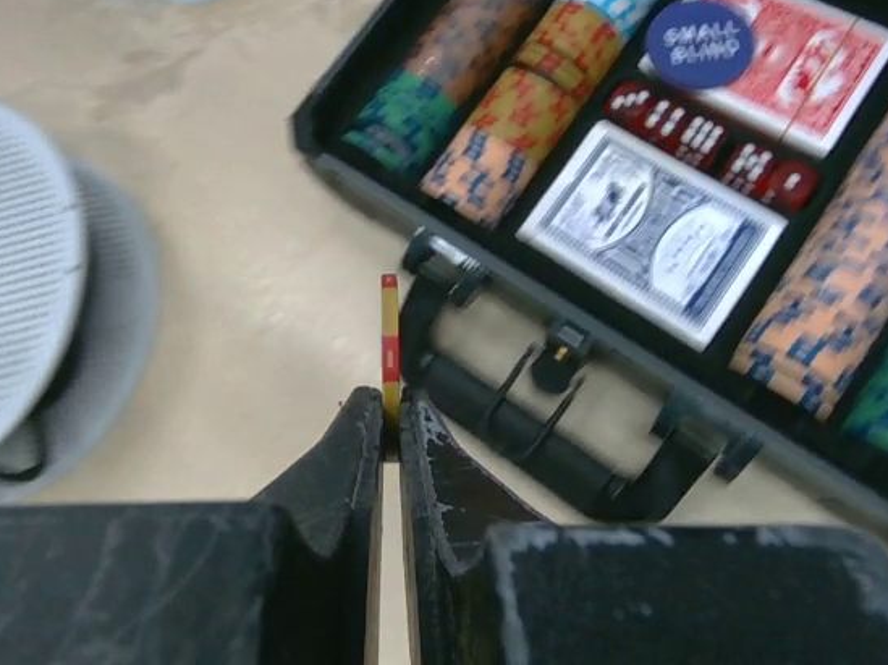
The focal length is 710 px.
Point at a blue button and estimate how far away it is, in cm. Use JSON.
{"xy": [699, 42], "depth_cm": 31.8}
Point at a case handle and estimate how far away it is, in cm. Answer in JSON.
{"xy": [513, 423], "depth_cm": 29.2}
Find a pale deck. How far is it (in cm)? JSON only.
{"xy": [649, 228], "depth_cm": 30.1}
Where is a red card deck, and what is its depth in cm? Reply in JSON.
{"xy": [794, 50], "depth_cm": 31.2}
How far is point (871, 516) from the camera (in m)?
0.27
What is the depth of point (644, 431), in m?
0.30
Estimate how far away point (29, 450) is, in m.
0.33
